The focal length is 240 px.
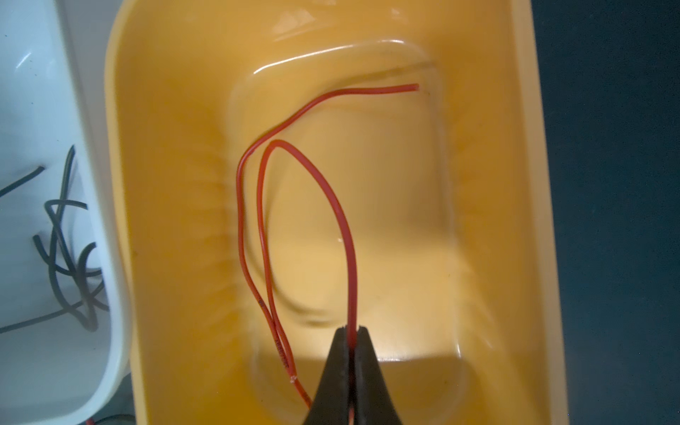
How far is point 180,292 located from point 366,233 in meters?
0.10

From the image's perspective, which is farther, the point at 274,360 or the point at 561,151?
the point at 274,360

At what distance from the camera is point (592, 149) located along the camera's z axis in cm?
12.8

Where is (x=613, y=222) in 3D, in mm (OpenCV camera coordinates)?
(141, 9, 127)

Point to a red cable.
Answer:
[350,243]

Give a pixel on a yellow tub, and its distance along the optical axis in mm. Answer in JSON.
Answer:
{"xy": [165, 184], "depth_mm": 117}

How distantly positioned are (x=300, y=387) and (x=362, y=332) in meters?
0.10

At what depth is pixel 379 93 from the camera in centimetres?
14.3

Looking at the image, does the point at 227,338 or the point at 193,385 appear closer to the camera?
the point at 193,385

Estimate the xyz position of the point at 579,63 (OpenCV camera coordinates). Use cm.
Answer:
(12.4, -7.2, 12.9)

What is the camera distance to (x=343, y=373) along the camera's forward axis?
0.226 ft

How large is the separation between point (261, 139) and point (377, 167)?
0.08m

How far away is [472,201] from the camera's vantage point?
0.386 ft

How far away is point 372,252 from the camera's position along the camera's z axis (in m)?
0.15

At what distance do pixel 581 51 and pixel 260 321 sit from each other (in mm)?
240

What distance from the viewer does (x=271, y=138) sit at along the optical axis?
0.504ft

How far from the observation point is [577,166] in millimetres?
130

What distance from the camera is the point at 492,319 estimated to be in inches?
4.32
